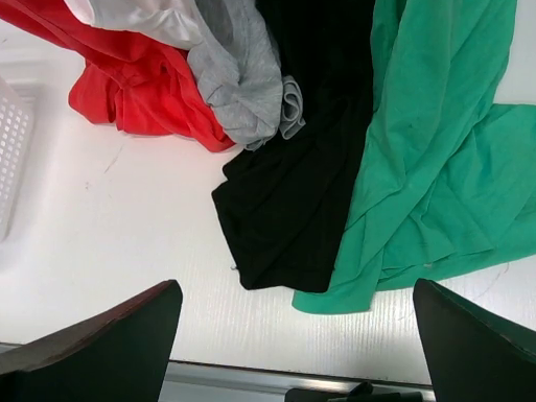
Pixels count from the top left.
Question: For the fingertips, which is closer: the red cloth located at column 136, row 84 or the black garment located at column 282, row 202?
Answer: The black garment.

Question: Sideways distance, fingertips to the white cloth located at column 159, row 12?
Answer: 14.1 cm left.

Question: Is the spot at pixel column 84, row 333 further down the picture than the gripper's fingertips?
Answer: Yes.

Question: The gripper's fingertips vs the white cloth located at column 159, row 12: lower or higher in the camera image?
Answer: Lower.

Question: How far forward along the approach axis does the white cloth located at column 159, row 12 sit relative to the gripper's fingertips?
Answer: 35.9 cm.

